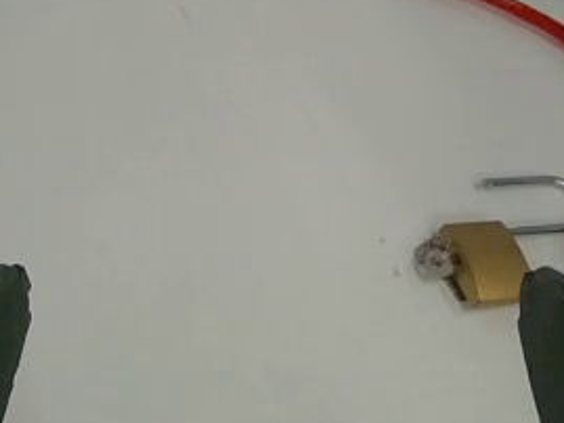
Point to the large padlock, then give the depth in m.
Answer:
(485, 260), 0.496 m

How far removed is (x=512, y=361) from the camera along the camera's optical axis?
0.481 meters

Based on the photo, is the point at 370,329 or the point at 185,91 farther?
the point at 185,91

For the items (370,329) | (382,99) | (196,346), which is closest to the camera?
(196,346)

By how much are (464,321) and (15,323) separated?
0.382 m

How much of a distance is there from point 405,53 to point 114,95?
8.89 inches

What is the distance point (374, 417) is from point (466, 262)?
114mm

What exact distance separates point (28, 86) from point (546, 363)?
44.0 centimetres

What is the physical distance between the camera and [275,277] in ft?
1.563

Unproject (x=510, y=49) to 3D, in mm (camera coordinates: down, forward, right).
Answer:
(-131, 648, 184)

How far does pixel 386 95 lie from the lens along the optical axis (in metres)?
0.585

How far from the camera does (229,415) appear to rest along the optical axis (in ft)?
1.387

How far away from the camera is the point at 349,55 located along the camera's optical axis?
59.8 centimetres

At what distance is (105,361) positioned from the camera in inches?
16.66

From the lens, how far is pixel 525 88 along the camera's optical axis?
62.3cm

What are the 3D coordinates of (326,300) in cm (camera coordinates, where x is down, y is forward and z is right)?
(5.1, 47.5, 2.6)

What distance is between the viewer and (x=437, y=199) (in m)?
0.539
